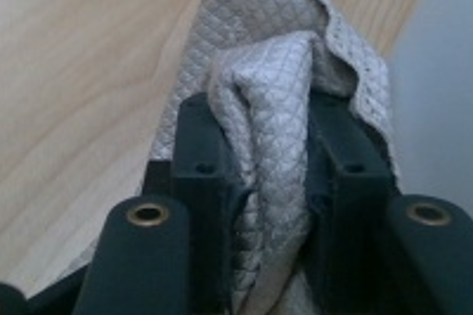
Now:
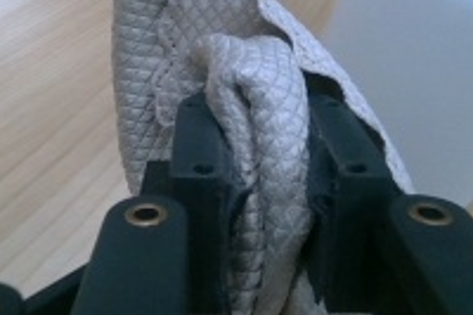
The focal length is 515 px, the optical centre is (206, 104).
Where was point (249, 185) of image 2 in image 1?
moved
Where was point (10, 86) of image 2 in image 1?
out of view
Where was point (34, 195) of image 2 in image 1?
out of view
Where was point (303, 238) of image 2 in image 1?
on the gripper
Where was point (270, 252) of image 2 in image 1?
moved
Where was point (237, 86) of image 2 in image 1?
moved
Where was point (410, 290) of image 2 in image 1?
on the gripper
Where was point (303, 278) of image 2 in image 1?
on the gripper
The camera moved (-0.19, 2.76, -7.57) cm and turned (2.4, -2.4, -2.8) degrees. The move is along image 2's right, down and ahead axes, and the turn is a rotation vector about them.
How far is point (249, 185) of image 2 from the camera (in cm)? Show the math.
Match in image 1: it moved, so can't triangulate
Depth ≈ 8.6 cm
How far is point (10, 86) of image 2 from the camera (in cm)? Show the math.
Match in image 1: out of view, so can't triangulate
Depth ≈ 24.7 cm
